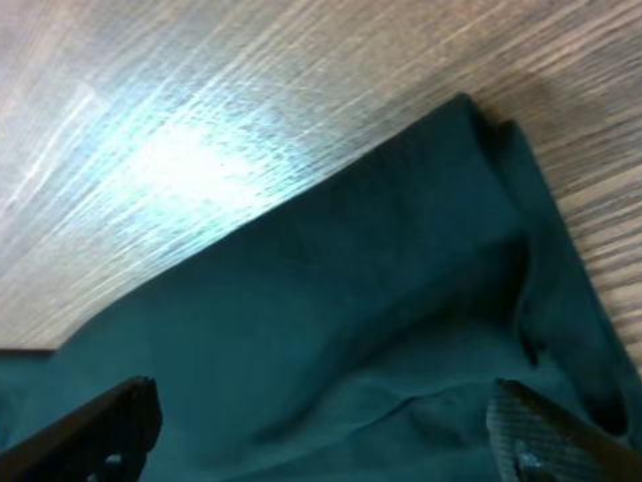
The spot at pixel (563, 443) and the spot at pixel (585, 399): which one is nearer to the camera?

the spot at pixel (563, 443)

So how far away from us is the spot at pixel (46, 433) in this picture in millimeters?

65 mm

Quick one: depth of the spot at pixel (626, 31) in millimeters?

104 mm

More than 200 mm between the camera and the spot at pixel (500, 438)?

no

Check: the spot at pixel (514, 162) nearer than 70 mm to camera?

no

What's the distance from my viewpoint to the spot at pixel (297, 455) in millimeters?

206 mm

